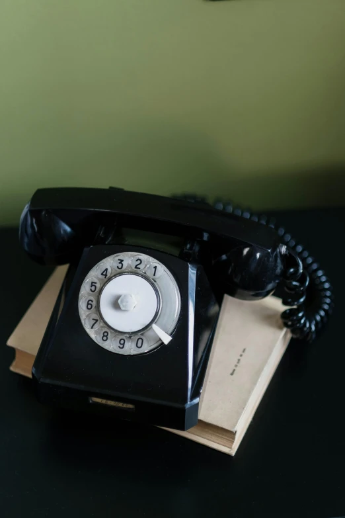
Measured from the camera, the white dial center near column 128, row 303 is sixty centimetres away.
For the numbered dial plate versus the coiled telephone cord, closer to the camera is the numbered dial plate.
At its longest, the book measures roughly twenty-one centimetres.
In camera coordinates, the telephone receiver earpiece near column 250, row 271 has a depth of sixty-five centimetres.
